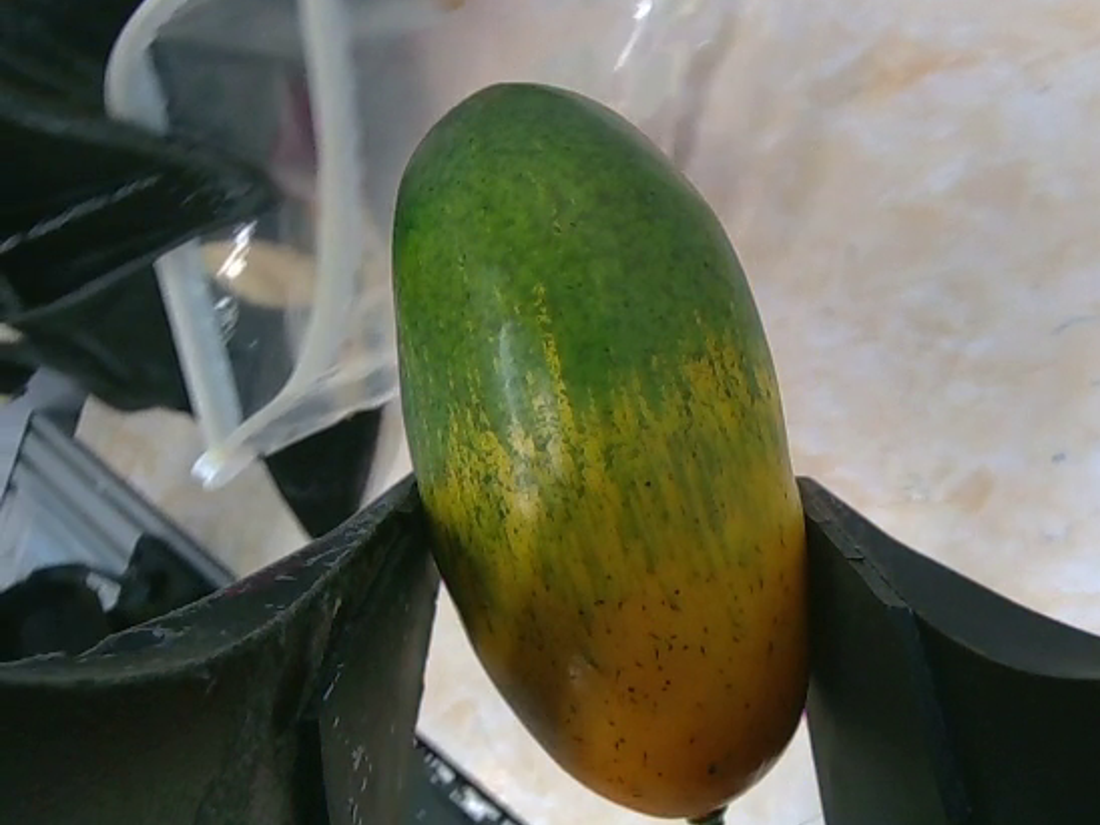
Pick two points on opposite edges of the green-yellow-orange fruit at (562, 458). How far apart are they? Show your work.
Actual size ≈ 5.4 cm
Edges: (419, 486), (782, 415)
Size in pixels = √((782 - 419)² + (486 - 415)²) = 370 px
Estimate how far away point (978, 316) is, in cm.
35.9
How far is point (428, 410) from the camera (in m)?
0.11
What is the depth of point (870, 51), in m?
0.39
